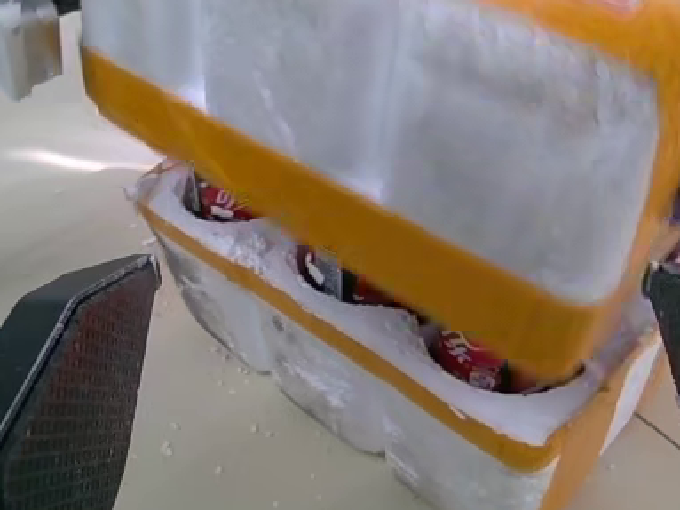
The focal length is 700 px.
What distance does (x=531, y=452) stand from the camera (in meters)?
0.251

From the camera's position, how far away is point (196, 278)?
367 millimetres

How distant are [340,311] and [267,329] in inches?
2.18

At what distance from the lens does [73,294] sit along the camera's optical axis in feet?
0.262

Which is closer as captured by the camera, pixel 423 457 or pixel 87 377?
pixel 87 377

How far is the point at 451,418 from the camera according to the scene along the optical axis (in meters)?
0.270

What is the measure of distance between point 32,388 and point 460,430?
227 mm

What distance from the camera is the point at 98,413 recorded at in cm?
7.7

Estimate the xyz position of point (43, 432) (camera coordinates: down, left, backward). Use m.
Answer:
(0.016, 0.027, -0.063)

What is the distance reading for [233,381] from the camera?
39.7cm

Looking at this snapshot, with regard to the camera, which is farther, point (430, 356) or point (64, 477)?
point (430, 356)

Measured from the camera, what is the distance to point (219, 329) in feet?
1.292

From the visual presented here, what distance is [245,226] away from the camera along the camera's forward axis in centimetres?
35.1

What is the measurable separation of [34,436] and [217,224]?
28.6 centimetres

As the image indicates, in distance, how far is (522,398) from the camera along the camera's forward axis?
0.267 m

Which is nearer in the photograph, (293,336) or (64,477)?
(64,477)

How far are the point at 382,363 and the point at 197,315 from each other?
15.8cm

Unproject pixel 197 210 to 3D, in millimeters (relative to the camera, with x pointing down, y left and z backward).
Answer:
(-23, 73, -354)

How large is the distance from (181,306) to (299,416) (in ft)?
0.378

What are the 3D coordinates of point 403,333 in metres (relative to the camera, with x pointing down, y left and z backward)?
(0.032, -0.026, -0.295)

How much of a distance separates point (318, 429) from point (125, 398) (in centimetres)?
29.3
